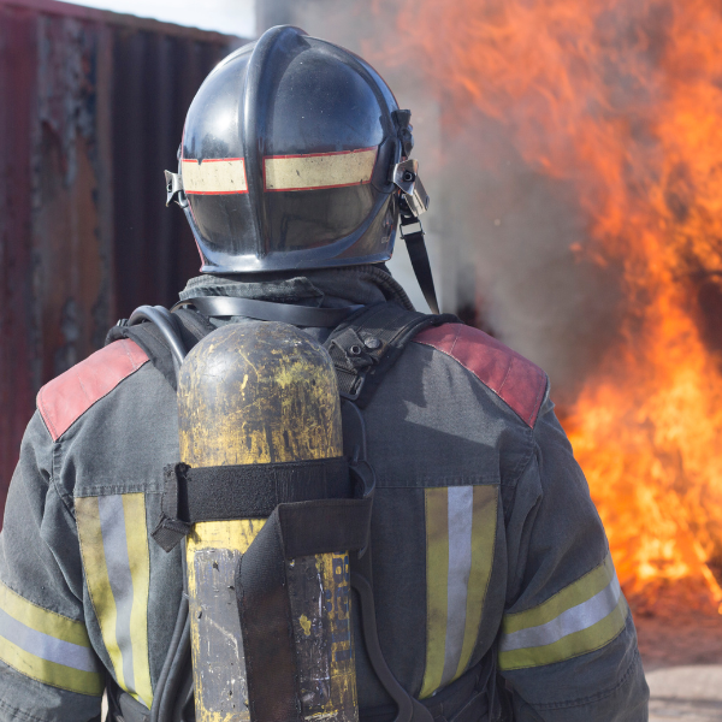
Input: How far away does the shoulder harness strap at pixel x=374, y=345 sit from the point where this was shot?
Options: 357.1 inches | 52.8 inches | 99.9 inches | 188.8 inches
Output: 52.8 inches
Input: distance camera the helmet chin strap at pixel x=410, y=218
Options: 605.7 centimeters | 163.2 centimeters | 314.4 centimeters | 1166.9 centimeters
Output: 163.2 centimeters
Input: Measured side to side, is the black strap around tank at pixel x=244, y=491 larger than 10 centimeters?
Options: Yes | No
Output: No
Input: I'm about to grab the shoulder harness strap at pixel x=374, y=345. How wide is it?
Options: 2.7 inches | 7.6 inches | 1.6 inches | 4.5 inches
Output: 2.7 inches
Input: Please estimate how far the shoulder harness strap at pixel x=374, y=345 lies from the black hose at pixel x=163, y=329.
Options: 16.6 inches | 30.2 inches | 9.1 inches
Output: 9.1 inches
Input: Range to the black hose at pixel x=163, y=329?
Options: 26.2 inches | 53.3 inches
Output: 53.3 inches
